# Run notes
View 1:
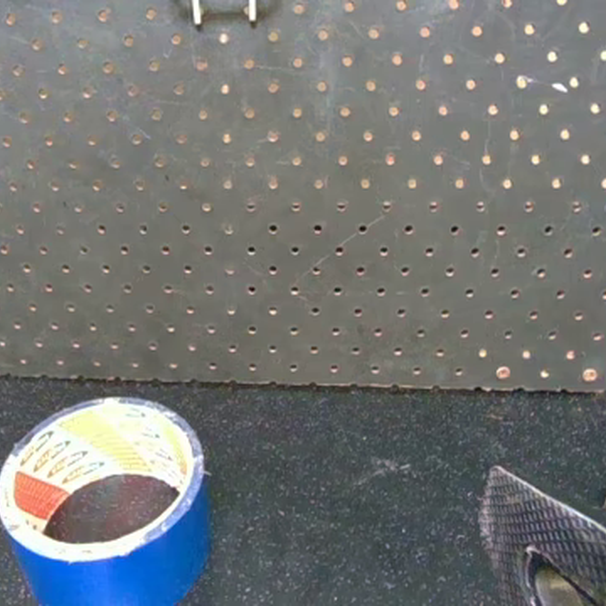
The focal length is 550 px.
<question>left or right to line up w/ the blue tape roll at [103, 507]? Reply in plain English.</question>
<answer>Looks like left.</answer>
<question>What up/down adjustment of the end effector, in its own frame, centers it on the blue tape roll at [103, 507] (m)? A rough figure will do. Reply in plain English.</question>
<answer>Should be 0.15 m down.</answer>
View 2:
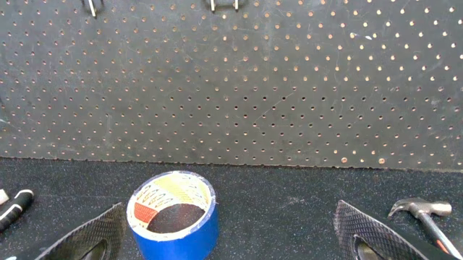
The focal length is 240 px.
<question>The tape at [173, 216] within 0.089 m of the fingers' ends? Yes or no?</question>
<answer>No.</answer>
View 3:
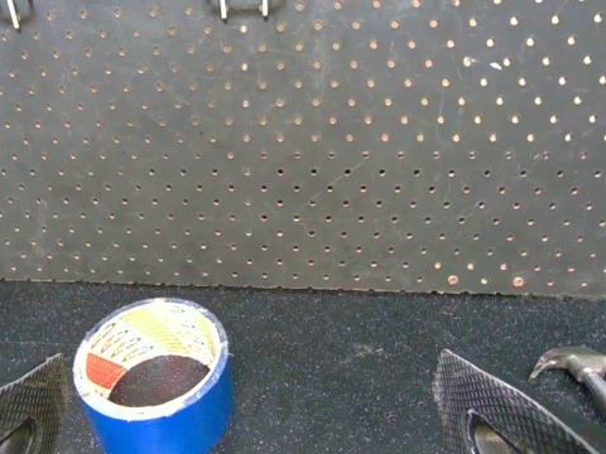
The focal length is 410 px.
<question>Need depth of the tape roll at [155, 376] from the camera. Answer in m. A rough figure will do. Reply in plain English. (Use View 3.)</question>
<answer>I'd say 0.28 m.</answer>
